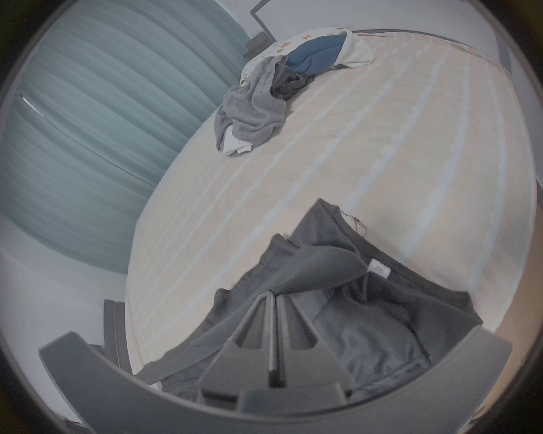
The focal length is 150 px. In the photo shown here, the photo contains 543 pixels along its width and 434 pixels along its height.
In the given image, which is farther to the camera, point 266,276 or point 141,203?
point 141,203

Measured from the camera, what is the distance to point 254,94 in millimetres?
262

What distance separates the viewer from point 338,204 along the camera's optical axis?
0.543 ft

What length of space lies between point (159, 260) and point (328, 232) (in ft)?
1.722

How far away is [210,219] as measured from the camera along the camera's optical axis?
30.6cm

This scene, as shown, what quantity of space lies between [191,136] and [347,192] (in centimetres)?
150.6

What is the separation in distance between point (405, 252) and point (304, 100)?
37.7cm

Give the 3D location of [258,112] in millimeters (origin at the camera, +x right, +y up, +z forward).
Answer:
(-27, 223, 272)

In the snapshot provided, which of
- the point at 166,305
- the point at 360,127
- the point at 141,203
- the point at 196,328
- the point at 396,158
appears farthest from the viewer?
the point at 141,203

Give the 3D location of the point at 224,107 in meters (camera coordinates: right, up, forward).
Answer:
(-0.119, 0.278, 0.311)

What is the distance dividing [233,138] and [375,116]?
11.73 inches

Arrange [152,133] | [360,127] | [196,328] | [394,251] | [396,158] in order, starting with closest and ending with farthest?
[394,251], [396,158], [360,127], [196,328], [152,133]

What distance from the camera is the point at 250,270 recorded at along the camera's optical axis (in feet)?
0.644

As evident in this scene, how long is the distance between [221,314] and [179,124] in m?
1.507

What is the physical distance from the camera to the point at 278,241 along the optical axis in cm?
18.5

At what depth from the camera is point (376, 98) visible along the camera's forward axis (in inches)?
7.31

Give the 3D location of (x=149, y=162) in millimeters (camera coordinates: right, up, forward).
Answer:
(-1156, 518, 1096)

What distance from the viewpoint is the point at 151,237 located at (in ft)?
1.865

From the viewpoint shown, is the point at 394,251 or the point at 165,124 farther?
the point at 165,124

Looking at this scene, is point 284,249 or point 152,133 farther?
point 152,133

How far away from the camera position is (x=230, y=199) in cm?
28.9

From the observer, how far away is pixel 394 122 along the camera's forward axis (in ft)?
0.508

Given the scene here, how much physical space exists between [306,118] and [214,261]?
331mm
